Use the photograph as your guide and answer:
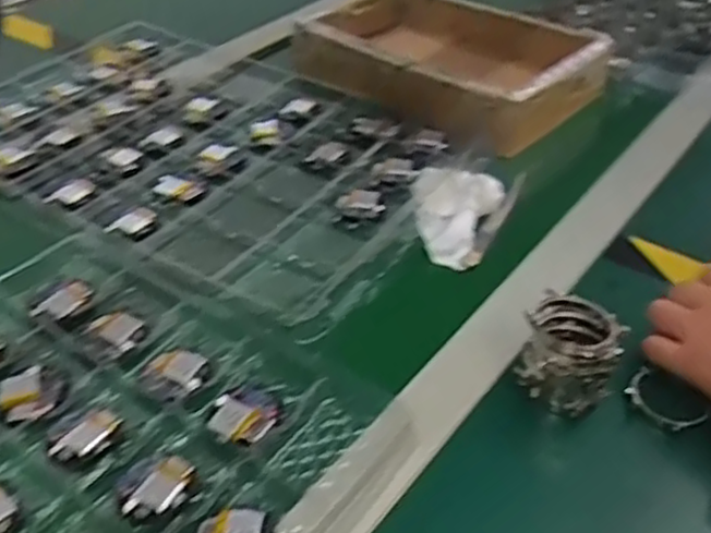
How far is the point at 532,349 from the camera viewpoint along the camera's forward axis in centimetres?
45.7

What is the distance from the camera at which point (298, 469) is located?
1.421ft

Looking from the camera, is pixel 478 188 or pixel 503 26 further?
pixel 503 26

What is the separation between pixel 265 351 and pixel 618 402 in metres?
0.216

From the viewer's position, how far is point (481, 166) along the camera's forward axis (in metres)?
0.698

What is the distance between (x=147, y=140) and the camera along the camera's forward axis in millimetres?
706

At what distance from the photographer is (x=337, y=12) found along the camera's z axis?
85.0 cm

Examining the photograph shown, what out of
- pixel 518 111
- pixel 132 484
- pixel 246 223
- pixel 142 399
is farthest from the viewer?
pixel 518 111

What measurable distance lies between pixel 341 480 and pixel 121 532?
0.381 ft

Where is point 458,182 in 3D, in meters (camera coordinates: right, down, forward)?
(0.084, -0.069, 0.653)

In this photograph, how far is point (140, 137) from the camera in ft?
2.323

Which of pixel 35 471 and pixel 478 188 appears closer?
pixel 35 471

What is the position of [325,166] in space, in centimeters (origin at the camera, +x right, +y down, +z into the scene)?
(-2.6, -8.5, 67.2)

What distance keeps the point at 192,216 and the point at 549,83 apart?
13.16 inches

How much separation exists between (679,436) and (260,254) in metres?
0.306

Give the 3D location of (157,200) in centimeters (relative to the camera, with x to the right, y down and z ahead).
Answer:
(-16.0, -5.4, 63.8)

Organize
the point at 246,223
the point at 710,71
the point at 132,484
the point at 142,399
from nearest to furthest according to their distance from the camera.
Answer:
1. the point at 132,484
2. the point at 142,399
3. the point at 246,223
4. the point at 710,71

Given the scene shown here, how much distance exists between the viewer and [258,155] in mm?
685

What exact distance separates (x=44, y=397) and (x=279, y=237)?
0.697 ft

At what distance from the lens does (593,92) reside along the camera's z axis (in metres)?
0.798

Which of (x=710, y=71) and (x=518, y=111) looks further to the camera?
(x=710, y=71)

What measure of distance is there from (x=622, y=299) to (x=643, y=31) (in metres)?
0.553

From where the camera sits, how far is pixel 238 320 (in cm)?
51.5
